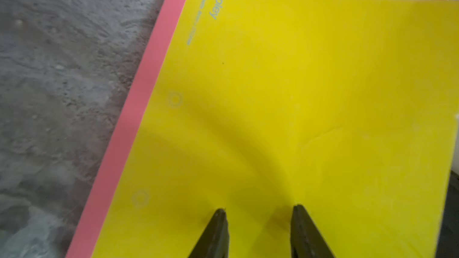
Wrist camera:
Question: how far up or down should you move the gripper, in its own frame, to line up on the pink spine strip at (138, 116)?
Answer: 3.4 cm up.

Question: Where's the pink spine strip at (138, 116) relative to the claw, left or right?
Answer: Left.

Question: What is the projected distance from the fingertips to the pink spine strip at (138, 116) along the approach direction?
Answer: 2.7 cm.

